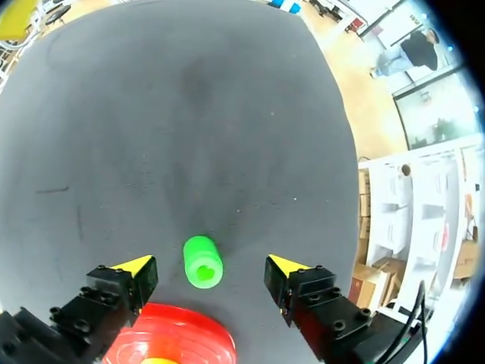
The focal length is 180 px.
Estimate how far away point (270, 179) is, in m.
0.159
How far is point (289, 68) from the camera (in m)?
0.166
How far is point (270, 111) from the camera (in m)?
0.161
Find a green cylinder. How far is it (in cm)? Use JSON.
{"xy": [203, 261], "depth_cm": 10.0}
